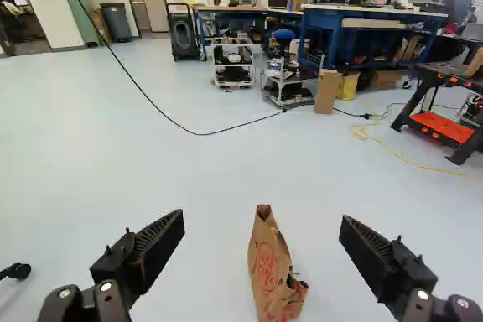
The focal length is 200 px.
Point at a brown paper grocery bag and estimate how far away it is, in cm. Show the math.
Pixel: (274, 272)
Endpoints: (264, 204), (286, 321)
Span in pixels = sqrt((286 - 264)^2 + (321 - 204)^2) = 119 px
Physical span ≈ 47.1 cm
Depth = focal length * physical span / span in pixels = 200 * 47.1 / 119 = 79.2 cm
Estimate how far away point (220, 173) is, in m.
1.520
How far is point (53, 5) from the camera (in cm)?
378.4
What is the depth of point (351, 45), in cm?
241.2
